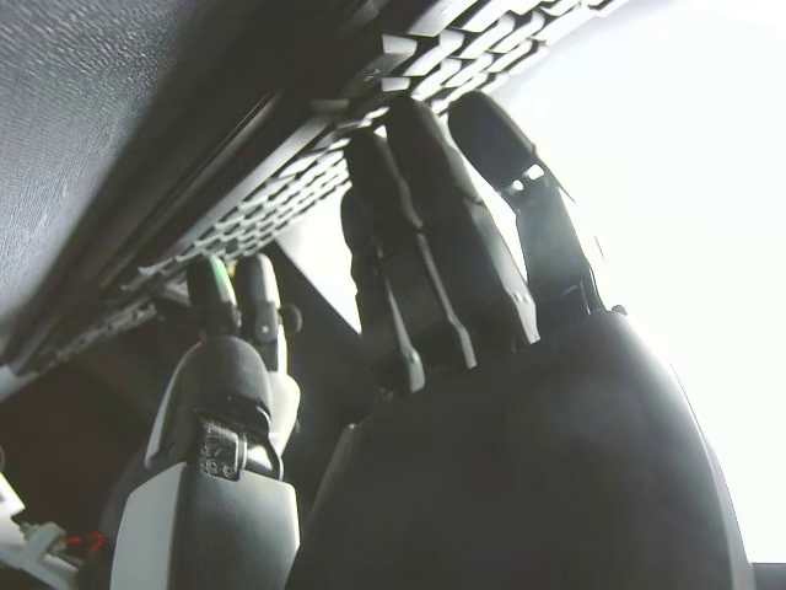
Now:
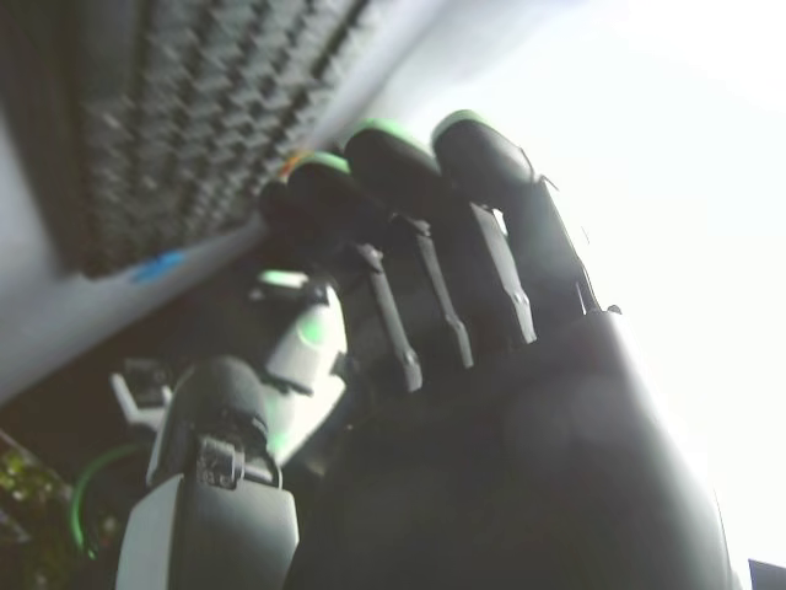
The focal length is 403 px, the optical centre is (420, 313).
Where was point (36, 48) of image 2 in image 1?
[137, 248]
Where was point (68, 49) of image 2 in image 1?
[161, 246]
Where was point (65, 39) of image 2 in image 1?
[164, 242]
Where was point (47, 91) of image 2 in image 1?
[121, 267]
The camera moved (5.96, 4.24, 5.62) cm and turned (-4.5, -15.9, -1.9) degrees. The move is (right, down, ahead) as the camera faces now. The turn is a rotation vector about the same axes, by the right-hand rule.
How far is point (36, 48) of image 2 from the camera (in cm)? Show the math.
In image 1: (137, 248)
Lens distortion: too large to triangulate
Depth ≈ 12.3 cm
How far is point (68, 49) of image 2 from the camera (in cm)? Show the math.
In image 1: (161, 246)
Lens distortion: too large to triangulate
Depth ≈ 12.8 cm
